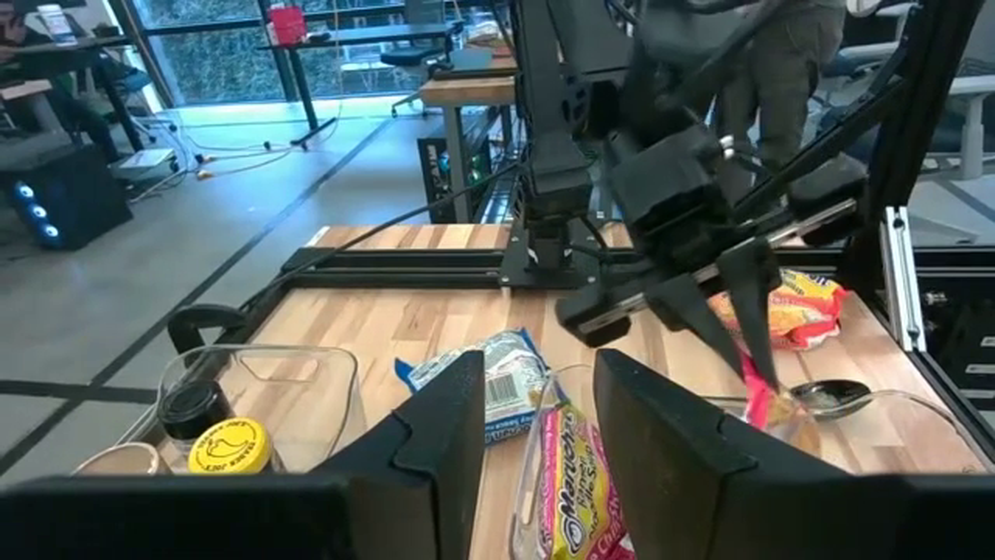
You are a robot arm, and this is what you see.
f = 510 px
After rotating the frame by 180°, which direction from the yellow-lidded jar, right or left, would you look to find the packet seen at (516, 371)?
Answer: left
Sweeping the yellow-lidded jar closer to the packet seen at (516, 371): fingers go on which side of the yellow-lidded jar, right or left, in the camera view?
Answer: left
